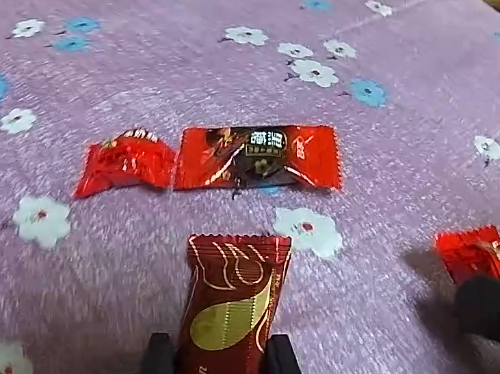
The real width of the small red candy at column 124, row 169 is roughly 21 millimetres.
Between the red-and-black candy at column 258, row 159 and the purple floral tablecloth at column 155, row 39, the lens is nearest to the red-and-black candy.
